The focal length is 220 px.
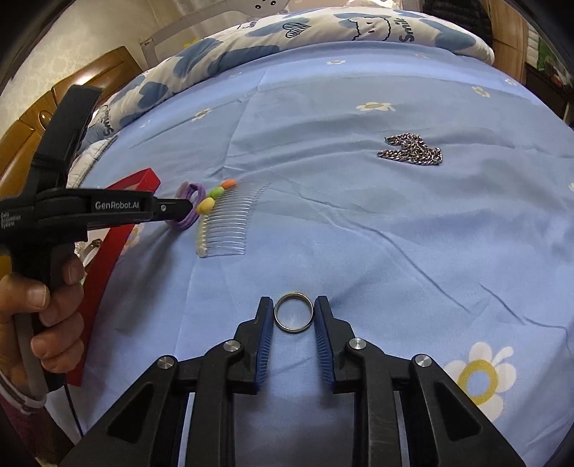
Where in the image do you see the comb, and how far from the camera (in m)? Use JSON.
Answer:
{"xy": [230, 222], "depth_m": 0.171}

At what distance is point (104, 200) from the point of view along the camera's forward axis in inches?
3.48

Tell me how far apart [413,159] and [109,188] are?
17.48 inches

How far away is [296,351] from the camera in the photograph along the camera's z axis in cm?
10.8

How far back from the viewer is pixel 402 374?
0.213 ft

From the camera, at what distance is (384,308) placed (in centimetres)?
10.9

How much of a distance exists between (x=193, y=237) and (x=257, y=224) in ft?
0.199

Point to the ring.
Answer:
(294, 311)

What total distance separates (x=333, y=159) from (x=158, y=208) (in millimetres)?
158

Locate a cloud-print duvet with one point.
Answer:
(322, 32)

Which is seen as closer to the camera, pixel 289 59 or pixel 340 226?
pixel 340 226

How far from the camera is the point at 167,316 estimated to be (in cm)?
13.9

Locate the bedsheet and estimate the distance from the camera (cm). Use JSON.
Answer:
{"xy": [358, 216], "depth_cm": 14.8}

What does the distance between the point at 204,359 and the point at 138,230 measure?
20.8 centimetres

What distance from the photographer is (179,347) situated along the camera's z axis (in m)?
0.122

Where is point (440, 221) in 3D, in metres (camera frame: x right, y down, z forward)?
(0.103, -0.017, 0.127)

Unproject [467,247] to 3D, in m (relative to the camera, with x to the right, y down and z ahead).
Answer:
(0.115, 0.001, 0.111)

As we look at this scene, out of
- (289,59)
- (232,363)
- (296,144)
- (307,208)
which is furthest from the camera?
(289,59)

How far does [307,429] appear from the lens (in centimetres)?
8.1

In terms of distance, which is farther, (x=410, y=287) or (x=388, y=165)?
(x=388, y=165)

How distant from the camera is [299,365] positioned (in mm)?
103
